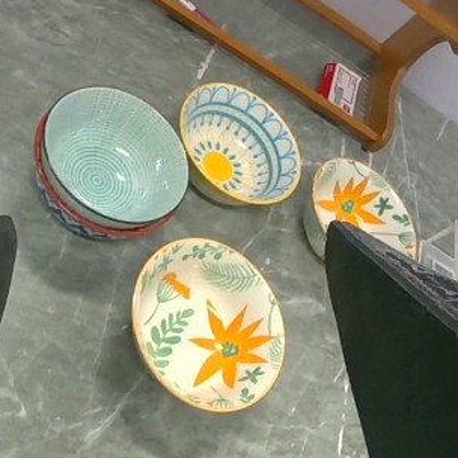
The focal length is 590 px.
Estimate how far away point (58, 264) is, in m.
0.43
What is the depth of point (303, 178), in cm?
60.5
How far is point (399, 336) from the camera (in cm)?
10.1
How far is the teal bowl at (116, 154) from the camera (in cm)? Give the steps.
Actual size ≈ 11.1 cm
Opposite edges: (88, 88), (143, 225)
Size in pixels = √((143 − 88)² + (225 − 88)²) = 148 px
Distance = focal length × actual size / size in pixels = 590 × 11.1 / 148 = 44.2 cm
